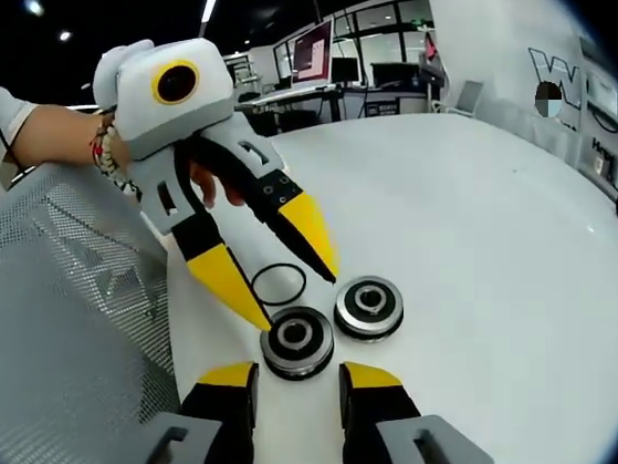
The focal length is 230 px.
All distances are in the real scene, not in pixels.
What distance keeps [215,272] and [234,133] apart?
90 mm

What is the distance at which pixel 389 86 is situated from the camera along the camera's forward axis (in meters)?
1.840

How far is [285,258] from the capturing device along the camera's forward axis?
0.659 feet

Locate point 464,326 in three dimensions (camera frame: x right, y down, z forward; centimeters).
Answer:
(11.0, 6.3, 12.7)

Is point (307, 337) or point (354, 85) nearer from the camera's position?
point (307, 337)

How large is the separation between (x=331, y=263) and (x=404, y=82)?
2.505m

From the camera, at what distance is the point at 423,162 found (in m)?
0.348

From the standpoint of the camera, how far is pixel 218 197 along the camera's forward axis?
12.52 inches

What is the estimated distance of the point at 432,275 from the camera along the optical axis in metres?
0.167

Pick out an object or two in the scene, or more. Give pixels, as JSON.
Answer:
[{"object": "loose black rubber ring", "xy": [280, 282]}]

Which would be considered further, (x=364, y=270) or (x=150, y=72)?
(x=364, y=270)

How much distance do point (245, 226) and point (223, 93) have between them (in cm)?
15.4

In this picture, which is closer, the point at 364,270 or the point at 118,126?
the point at 118,126

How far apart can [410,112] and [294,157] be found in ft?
6.836

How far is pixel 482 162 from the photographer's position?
352 millimetres

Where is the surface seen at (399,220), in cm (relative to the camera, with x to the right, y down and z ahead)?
(9.3, -1.2, 22.7)

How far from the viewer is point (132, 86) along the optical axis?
0.080m

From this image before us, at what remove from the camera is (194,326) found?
151mm
